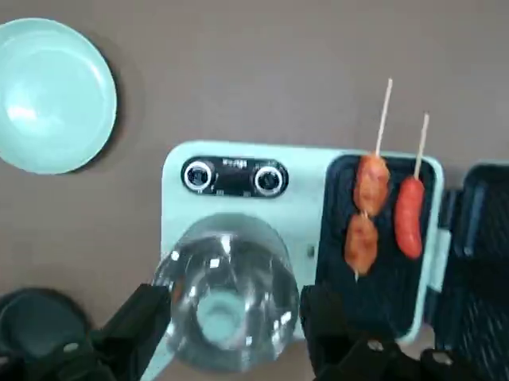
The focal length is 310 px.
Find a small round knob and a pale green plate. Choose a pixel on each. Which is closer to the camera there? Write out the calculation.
Small round knob: pixel (267, 178), depth ≈ 37.5 cm
Pale green plate: pixel (57, 85), depth ≈ 42.1 cm
Depths: 37.5 < 42.1
Closer: small round knob
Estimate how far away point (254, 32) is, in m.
0.411
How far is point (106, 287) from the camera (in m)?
0.472
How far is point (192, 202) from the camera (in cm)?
39.3
